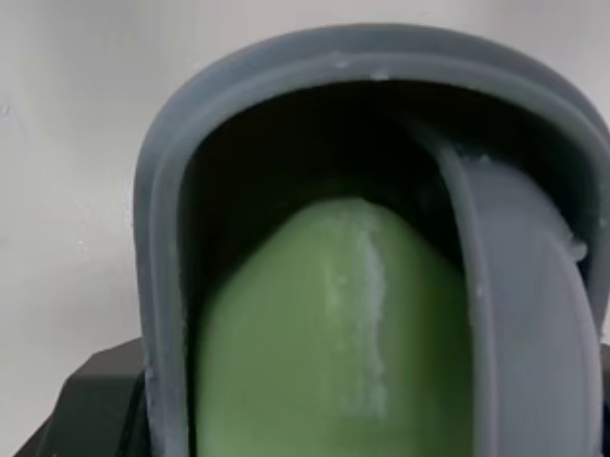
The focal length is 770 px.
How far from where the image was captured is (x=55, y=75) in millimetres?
118

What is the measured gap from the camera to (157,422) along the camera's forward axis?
0.06 m

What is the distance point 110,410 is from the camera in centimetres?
6.6

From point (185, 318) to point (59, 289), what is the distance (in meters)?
0.06

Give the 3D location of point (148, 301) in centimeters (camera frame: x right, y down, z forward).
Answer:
(-1.3, 0.6, 6.3)

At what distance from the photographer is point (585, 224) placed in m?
0.07

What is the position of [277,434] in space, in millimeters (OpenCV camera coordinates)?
(-2, 16, 59)

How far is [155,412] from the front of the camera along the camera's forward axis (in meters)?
0.06

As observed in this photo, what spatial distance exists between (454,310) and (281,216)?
1.6 centimetres

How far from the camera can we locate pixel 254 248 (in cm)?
6.4

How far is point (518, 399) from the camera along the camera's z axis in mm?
56

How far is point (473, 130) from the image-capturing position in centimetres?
6.5

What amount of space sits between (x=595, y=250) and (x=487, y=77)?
0.02 metres

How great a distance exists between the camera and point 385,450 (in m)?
0.06

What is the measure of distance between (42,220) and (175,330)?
0.201 feet

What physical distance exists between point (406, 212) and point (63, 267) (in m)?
0.07

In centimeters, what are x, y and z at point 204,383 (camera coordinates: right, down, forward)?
(-0.8, 1.3, 6.3)
